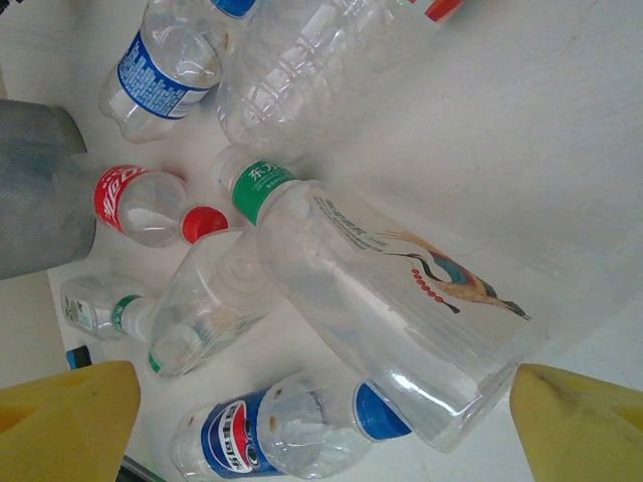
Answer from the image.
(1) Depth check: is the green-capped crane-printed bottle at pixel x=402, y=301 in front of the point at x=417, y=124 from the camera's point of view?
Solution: yes
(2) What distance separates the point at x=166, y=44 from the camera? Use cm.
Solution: Estimated at 24.6 centimetres.
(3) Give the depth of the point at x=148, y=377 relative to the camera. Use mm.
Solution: 472 millimetres from the camera.
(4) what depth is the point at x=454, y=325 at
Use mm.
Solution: It's 146 millimetres away.
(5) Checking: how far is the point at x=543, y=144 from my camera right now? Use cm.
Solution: It's 17.0 centimetres away.
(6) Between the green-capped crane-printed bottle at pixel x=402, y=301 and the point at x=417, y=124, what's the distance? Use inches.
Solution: Just about 3.9 inches.
